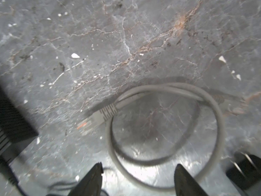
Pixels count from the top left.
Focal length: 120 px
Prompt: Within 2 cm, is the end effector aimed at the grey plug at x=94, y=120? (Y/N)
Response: N.

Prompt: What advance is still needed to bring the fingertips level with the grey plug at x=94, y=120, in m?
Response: Roughly 0.034 m.

